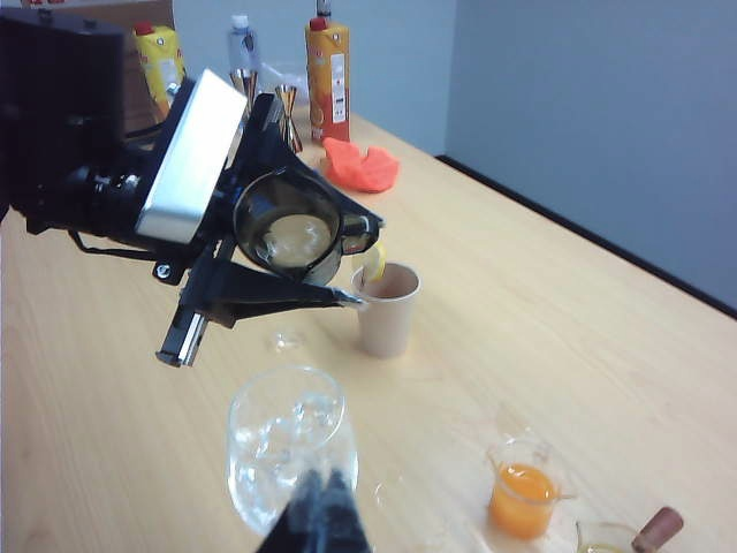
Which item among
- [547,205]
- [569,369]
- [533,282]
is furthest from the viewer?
[547,205]

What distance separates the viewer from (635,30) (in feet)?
5.737

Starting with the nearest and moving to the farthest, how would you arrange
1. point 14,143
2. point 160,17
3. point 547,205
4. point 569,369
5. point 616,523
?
point 14,143 < point 616,523 < point 569,369 < point 160,17 < point 547,205

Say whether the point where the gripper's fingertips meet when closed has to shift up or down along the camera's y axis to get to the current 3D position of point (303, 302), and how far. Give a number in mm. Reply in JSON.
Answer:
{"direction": "up", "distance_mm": 22}

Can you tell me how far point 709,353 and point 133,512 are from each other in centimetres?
62.8

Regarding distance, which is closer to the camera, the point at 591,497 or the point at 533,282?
the point at 591,497

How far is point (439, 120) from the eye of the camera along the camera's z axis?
2.749 meters

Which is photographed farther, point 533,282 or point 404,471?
point 533,282

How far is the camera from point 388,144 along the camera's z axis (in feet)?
3.717

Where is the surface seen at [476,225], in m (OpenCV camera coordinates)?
(0.164, -0.081, 0.851)

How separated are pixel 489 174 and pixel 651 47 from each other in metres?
1.004

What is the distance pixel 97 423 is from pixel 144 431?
5.1 cm

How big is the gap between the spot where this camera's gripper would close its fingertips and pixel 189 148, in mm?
161

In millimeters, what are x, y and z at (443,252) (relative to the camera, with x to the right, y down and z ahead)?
(103, -33, 783)

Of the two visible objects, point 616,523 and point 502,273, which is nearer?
point 616,523

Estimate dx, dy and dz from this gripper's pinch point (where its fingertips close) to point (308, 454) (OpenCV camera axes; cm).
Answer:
(-3.0, 6.6, 20.7)

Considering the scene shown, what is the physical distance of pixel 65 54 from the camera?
0.836ft

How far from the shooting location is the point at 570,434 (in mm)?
518

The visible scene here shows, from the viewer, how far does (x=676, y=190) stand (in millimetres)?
1819

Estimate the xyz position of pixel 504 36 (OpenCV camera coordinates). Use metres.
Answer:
(0.555, -1.020, 2.252)

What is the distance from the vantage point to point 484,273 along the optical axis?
0.739 metres

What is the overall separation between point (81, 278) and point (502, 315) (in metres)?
0.573

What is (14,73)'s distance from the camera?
252 millimetres

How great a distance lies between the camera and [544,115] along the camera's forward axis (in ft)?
7.258

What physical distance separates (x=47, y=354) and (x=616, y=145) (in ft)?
6.385

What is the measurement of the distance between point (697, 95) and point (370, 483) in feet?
5.667

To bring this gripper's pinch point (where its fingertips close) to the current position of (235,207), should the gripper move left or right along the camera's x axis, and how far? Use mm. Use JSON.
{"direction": "left", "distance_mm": 66}
